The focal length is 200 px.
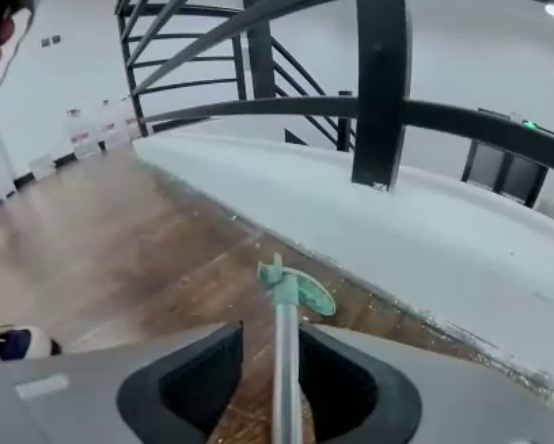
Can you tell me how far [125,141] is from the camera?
1711 mm

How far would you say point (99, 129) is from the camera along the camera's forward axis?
1505 millimetres

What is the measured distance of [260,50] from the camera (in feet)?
4.829

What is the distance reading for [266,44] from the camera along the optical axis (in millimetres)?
1425
